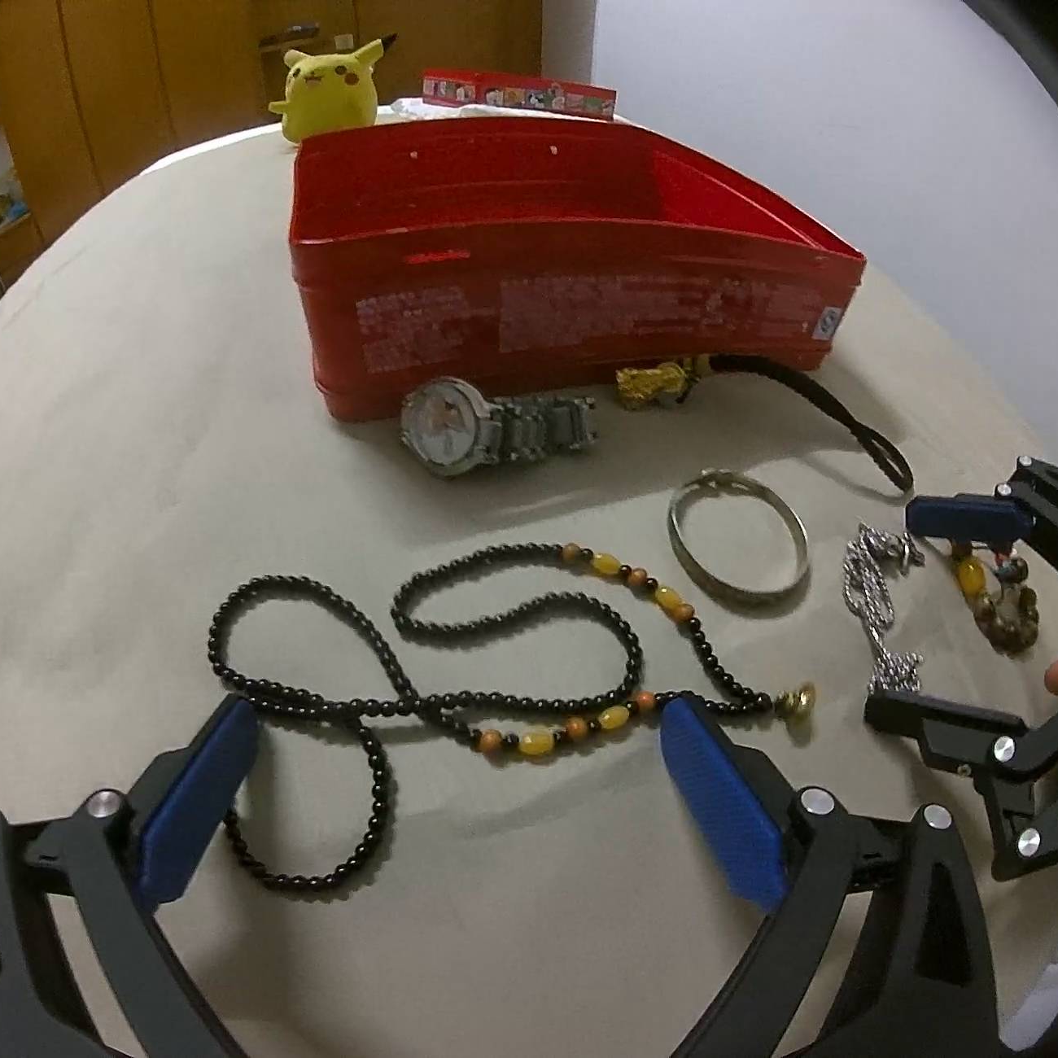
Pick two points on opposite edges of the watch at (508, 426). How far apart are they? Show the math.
True size ≈ 6.1 cm
Edge pixels: (400, 426), (594, 426)
Size in pixels = 594 - 400 = 194 px
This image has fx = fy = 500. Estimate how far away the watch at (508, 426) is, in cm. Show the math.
Distance from the camera = focal length * true size / size in pixels = 500 * 6.1 / 194 = 15.7 cm
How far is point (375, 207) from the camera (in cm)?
27.6
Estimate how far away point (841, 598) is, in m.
0.124
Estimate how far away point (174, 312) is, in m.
0.220
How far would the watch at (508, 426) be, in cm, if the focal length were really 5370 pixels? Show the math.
Distance from the camera = focal length * true size / size in pixels = 5370 * 6.1 / 194 = 168.9 cm
